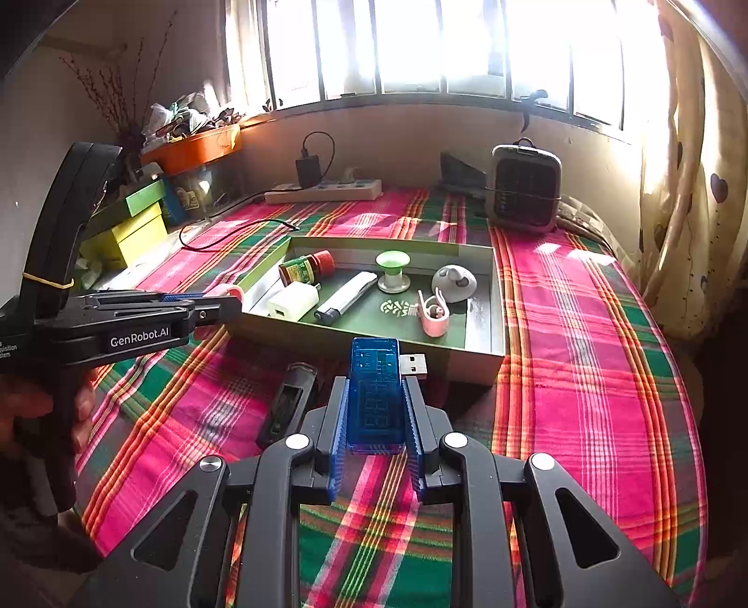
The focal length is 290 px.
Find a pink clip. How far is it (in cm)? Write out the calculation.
Position in the image: (432, 311)
Endpoints: (418, 314), (449, 310)
Span in the image = √((449 − 418)² + (314 − 310)²) = 31 px
Actual span ≈ 2.6 cm
Distance from the camera = focal length × actual span / span in the image = 290 × 2.6 / 31 = 24.3 cm
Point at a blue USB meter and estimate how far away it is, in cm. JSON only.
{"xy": [375, 429], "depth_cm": 10.1}
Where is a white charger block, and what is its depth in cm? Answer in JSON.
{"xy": [297, 298], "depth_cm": 26.1}
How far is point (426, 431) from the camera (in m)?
0.08
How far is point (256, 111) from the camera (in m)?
0.59
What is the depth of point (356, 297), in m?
0.28
